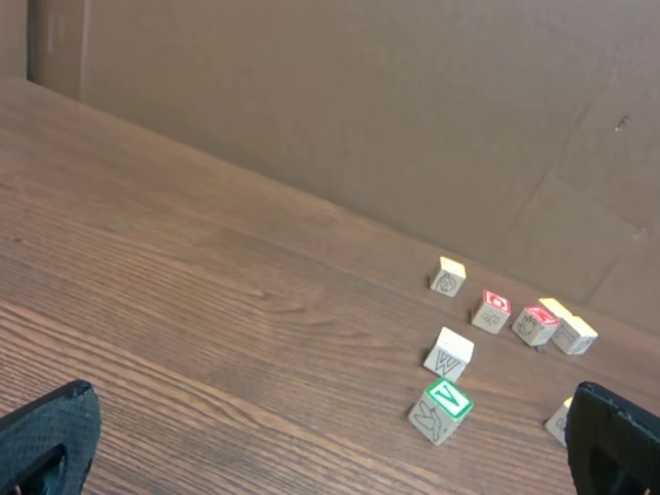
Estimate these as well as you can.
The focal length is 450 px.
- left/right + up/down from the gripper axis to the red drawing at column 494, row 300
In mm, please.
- Right by 179 mm / down by 188 mm
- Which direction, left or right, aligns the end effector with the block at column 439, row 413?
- Right
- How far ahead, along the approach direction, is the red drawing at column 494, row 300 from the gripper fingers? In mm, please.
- ~333 mm
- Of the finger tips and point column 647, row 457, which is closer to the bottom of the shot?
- Point column 647, row 457
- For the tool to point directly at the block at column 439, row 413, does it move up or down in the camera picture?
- Down
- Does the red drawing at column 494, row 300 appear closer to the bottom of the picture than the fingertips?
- No
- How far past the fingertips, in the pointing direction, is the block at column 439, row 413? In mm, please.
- ~159 mm
